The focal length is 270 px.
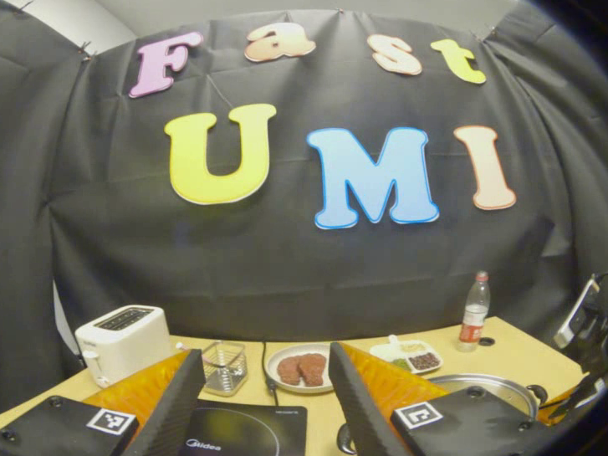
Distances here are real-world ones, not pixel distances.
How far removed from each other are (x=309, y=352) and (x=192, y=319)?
1.221 feet

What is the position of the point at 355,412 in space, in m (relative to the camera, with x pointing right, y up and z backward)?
(0.026, -0.086, -0.085)

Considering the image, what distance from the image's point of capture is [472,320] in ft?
1.764

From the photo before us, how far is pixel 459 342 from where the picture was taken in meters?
0.559

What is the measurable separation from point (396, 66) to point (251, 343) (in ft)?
3.864

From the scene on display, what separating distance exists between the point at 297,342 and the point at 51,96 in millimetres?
1431

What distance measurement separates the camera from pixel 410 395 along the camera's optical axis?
0.083m

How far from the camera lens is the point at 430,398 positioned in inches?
3.03

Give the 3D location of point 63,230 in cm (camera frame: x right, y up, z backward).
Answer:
(-85.0, -0.6, -67.4)

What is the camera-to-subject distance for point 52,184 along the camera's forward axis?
0.666 m

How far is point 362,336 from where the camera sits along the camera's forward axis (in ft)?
2.395

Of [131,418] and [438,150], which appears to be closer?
[131,418]

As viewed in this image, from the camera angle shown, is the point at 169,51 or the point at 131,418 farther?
the point at 169,51

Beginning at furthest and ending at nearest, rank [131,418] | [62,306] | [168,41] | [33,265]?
[168,41], [62,306], [33,265], [131,418]

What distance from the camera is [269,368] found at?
561mm

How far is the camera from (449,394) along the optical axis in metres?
0.073

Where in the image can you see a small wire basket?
(225, 365)

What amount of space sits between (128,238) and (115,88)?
0.713 meters
